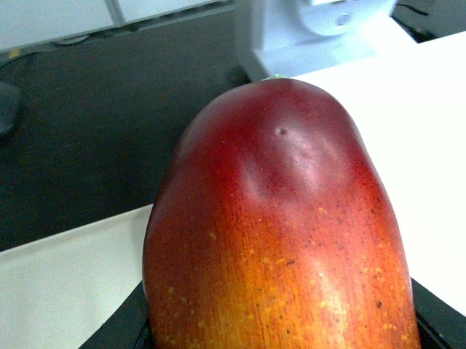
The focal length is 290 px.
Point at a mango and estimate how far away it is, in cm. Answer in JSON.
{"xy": [284, 211], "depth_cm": 6.3}
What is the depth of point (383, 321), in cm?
6.0
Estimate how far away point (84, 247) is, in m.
0.27
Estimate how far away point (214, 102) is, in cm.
8.7
